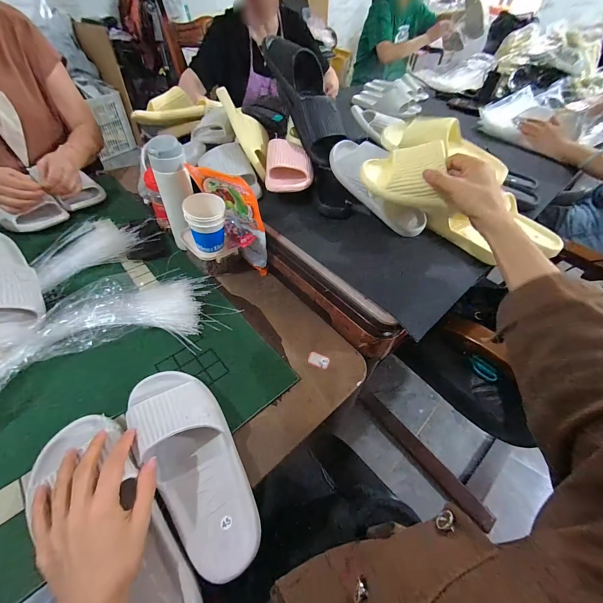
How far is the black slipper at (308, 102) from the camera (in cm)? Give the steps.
Opposite edges: (275, 36), (329, 167)
Real size across the view ~ 31.2 cm
Size in pixels = sqrt((329 - 275)**2 + (167 - 36)**2) = 142 px
Focal length ~ 280 px
Distance from the camera = focal length * real size / size in pixels = 280 * 31.2 / 142 = 61.5 cm
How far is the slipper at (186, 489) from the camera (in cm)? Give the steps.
Opposite edges: (151, 375), (237, 577)
Real size across the view ~ 28.0 cm
Size in pixels = sqrt((237 - 151)**2 + (577 - 375)**2) = 220 px
Distance from the camera = focal length * real size / size in pixels = 280 * 28.0 / 220 = 35.6 cm
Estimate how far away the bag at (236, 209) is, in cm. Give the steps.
Opposite edges: (199, 166), (266, 274)
Real size across the view ~ 25.5 cm
Size in pixels = sqrt((266 - 199)**2 + (274 - 166)**2) = 127 px
Distance from the camera = focal length * real size / size in pixels = 280 * 25.5 / 127 = 56.2 cm
